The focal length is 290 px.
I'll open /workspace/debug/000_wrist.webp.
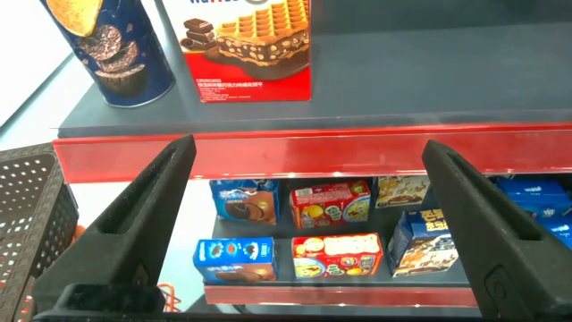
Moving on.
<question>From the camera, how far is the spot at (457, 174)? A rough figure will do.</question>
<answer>0.10 m</answer>
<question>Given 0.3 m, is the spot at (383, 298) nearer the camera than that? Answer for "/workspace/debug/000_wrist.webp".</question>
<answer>no</answer>
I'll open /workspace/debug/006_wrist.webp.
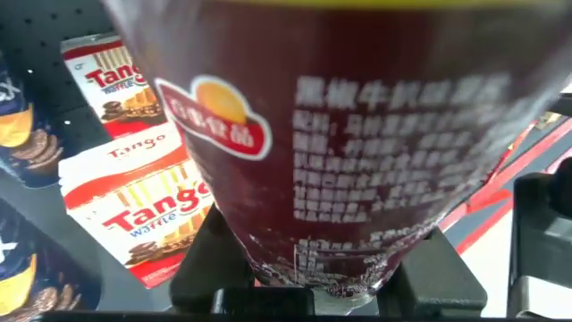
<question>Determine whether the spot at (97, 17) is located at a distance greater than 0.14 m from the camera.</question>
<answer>yes</answer>
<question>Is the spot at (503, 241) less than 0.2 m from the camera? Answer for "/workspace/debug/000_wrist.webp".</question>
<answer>yes</answer>
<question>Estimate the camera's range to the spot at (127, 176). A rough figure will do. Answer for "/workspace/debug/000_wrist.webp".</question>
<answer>0.22 m</answer>
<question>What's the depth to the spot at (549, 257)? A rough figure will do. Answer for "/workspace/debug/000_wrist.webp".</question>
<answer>0.07 m</answer>
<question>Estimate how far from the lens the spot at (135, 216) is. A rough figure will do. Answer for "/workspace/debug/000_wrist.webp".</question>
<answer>0.08 m</answer>
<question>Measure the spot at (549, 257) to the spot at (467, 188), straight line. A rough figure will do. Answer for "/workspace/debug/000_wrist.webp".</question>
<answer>0.03 m</answer>
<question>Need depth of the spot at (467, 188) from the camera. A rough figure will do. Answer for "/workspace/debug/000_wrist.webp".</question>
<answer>0.09 m</answer>
